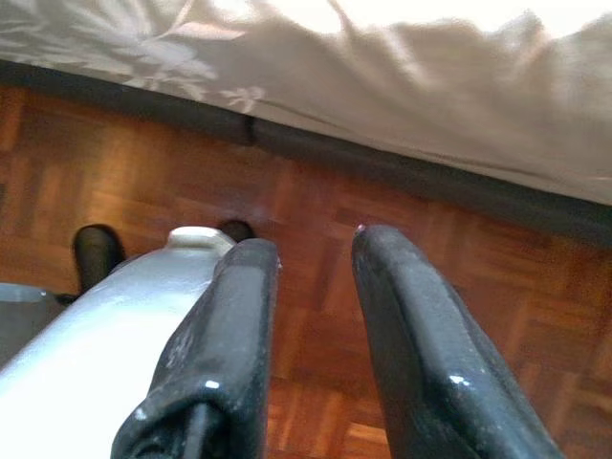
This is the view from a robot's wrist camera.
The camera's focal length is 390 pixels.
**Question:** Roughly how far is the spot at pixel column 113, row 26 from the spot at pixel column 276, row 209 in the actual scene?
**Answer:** 0.423 meters

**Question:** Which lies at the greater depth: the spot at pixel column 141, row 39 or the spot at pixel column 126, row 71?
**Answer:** the spot at pixel column 126, row 71

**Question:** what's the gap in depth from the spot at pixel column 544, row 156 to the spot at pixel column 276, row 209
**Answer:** 0.339 meters

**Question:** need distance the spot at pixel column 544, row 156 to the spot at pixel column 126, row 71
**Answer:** 0.376 meters

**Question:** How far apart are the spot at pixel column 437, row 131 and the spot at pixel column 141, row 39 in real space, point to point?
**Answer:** 0.245 meters

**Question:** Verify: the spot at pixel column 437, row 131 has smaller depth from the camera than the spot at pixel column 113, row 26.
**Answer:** no

